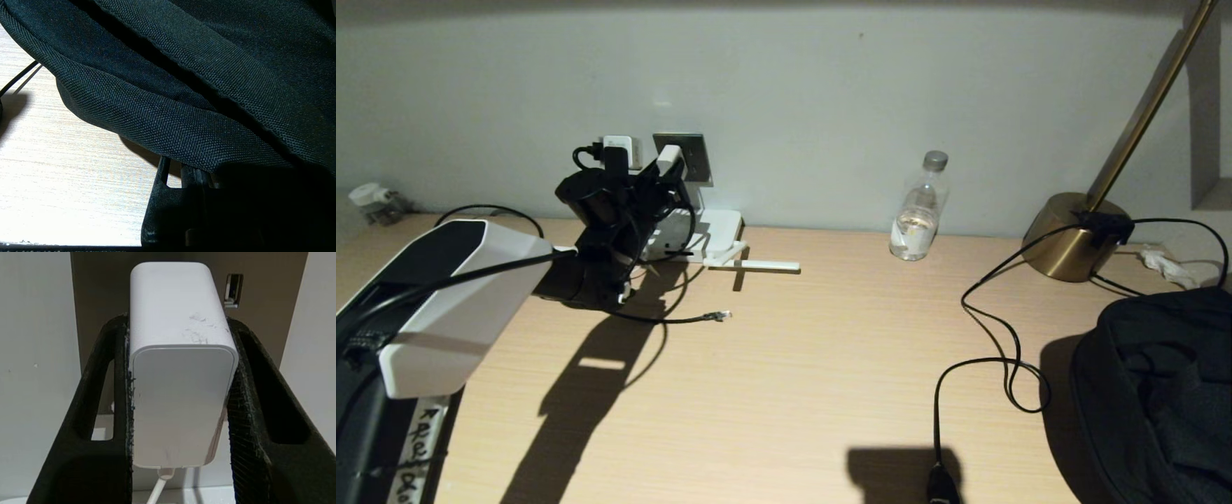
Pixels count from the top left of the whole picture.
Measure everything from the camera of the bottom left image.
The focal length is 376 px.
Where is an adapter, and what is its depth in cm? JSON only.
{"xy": [180, 363], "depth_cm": 11.1}
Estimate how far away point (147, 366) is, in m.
0.112
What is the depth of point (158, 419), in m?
0.126
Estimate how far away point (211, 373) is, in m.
0.114
